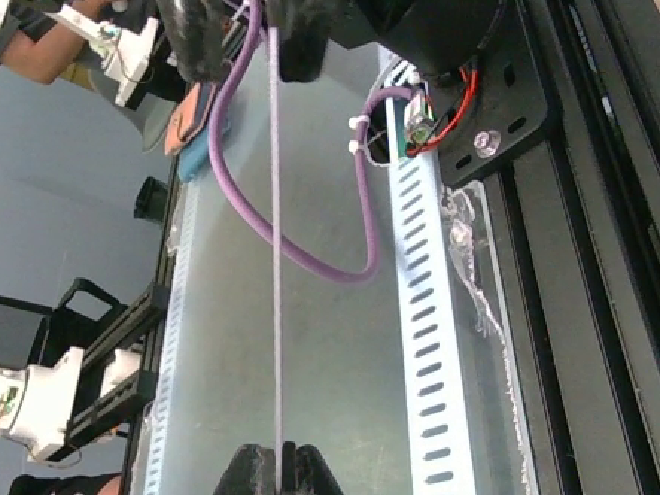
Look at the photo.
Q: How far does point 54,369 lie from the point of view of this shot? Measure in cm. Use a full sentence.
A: Point 54,369 sits 84.6 cm from the camera.
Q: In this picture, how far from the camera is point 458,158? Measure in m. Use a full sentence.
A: The camera is separated from point 458,158 by 0.338 m.
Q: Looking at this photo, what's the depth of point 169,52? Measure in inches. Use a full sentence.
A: Measured from the camera, point 169,52 is 48.1 in away.
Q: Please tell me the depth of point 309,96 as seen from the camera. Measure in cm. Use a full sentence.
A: Relative to the camera, point 309,96 sits at a depth of 55.5 cm.
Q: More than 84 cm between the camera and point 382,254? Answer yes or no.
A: No.
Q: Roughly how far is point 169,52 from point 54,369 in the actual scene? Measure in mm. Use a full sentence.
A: distance from point 169,52 to point 54,369 is roughly 713 mm
